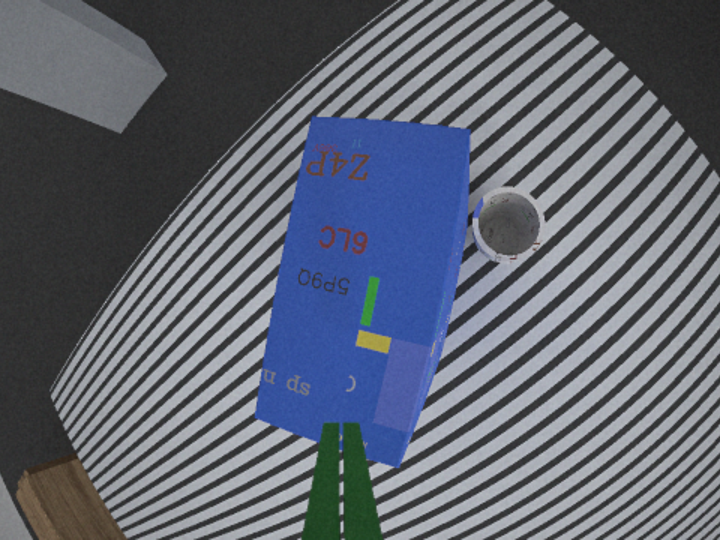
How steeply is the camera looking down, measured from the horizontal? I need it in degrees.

About 74°

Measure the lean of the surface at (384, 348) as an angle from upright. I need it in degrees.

About 90°

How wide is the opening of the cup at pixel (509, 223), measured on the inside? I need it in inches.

About 2.0 inches

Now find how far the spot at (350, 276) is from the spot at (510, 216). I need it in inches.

About 10.1 inches

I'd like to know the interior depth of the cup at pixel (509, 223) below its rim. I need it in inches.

About 3.1 inches

